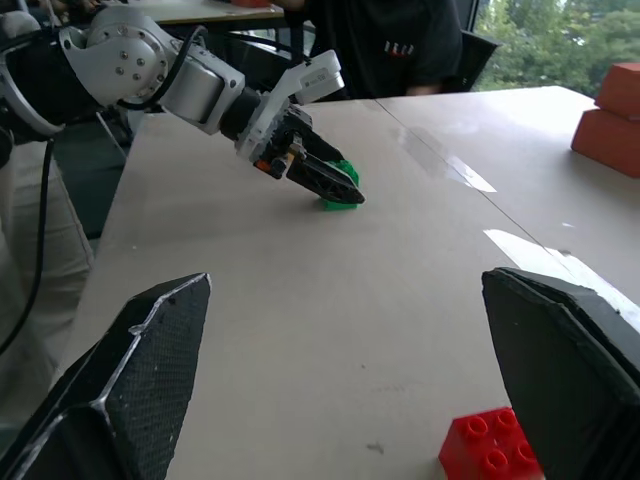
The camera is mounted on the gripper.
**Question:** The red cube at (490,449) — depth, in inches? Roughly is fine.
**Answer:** About 7 inches.

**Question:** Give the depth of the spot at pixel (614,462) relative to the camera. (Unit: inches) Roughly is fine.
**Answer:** 2 inches, roughly.

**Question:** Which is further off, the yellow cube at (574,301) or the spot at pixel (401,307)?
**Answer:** No yellow cube in view, so I can't say.

